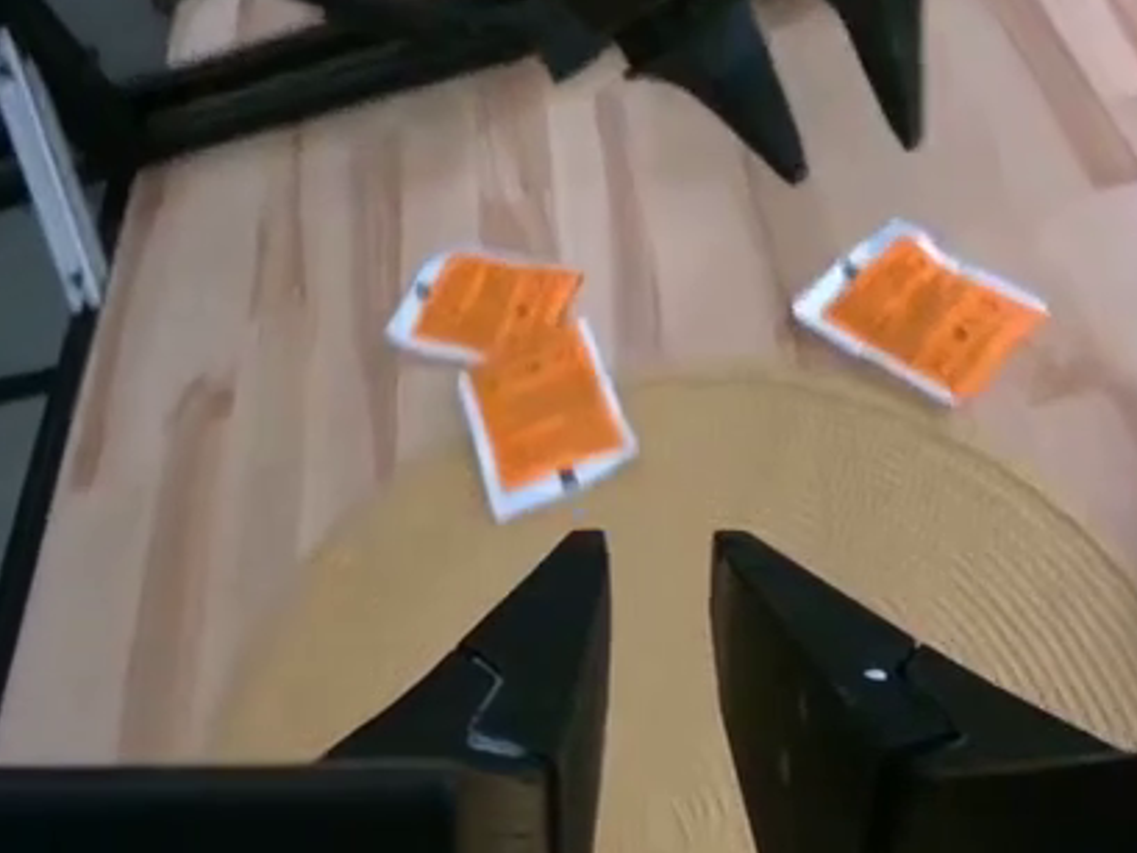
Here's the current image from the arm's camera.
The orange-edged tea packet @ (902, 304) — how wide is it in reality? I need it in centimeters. 8.5 centimeters.
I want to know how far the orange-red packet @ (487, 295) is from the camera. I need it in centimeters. 44.7 centimeters.
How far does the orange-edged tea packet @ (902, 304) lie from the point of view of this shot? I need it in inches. 15.2 inches.
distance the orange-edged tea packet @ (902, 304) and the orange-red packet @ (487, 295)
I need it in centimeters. 19.4 centimeters.
